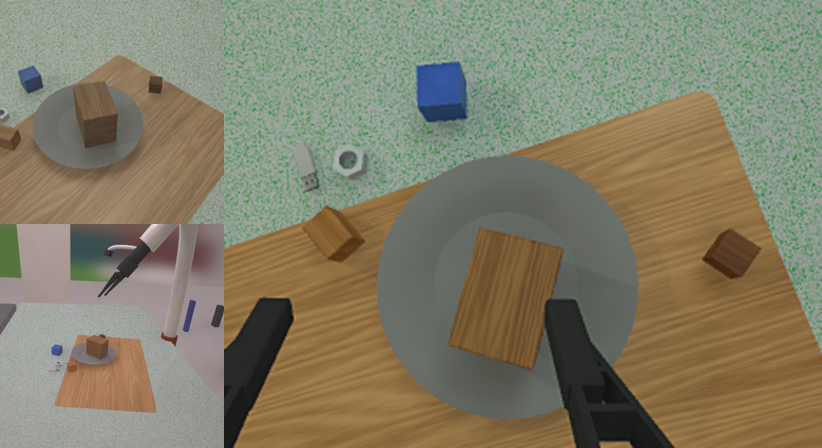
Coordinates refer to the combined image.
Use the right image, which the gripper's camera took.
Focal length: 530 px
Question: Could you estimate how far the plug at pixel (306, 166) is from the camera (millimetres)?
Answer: 446 mm

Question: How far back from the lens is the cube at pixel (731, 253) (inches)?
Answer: 15.7 in

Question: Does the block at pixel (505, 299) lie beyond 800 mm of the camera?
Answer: no

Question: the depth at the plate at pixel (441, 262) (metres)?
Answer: 0.430 m

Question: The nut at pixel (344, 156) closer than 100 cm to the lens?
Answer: yes

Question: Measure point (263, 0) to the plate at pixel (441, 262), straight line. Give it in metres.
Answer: 0.306 m

